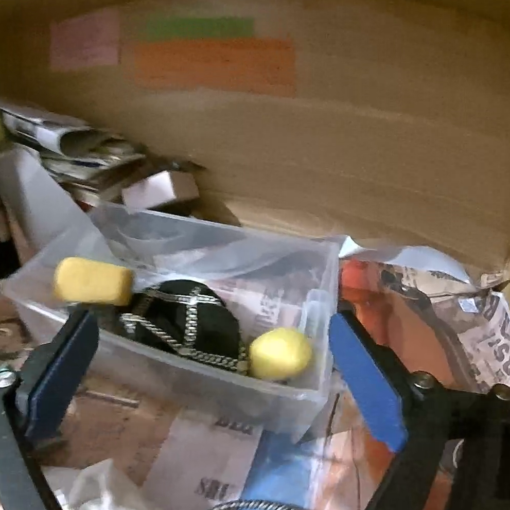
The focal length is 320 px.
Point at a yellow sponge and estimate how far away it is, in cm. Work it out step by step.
Pixel: (82, 281)
Edges: (91, 303), (95, 260)
Size in pixels = sqrt((95 - 91)^2 + (303 - 260)^2) = 43 px
Physical size: about 3.4 cm
Distance = focal length * physical size / size in pixels = 320 * 3.4 / 43 = 25.3 cm
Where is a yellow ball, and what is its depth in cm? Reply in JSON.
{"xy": [279, 353], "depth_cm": 21.5}
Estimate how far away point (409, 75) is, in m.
0.252
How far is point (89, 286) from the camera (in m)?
0.239
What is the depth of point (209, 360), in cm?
22.4
